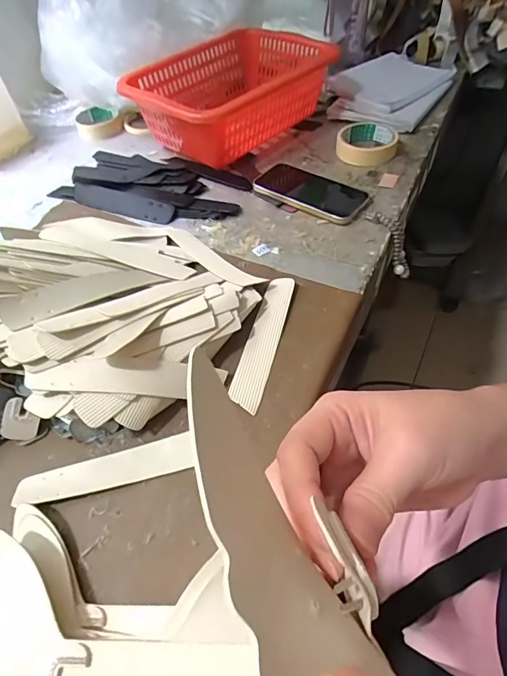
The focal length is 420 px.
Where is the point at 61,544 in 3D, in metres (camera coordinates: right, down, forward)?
(-0.147, 0.159, 0.324)

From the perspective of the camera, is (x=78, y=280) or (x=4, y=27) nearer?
(x=78, y=280)

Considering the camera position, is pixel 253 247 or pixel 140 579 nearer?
pixel 140 579

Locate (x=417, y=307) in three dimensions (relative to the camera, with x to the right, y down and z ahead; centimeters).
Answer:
(51.5, -9.7, 132.7)

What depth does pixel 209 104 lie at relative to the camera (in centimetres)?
77.8

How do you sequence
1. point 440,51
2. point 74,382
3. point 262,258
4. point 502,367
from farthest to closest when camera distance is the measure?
point 502,367
point 440,51
point 262,258
point 74,382

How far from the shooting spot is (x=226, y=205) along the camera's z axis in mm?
603

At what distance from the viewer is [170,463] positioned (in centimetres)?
36.0

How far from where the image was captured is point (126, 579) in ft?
1.033

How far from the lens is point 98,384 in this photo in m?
0.360

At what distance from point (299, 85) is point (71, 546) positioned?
2.255 feet

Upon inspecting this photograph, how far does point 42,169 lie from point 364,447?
0.753 metres

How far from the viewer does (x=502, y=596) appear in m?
0.328

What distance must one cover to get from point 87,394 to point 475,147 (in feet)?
4.273

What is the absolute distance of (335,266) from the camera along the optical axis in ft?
1.689

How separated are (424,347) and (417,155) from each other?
2.509 feet

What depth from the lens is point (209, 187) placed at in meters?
0.640

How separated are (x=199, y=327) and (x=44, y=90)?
75.8 centimetres

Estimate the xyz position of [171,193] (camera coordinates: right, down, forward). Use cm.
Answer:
(-12.0, -21.3, 61.8)

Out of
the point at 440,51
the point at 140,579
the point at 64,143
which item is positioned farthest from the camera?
the point at 440,51

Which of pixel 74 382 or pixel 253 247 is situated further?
pixel 253 247

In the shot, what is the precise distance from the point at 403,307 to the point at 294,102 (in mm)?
794

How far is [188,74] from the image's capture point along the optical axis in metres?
0.738
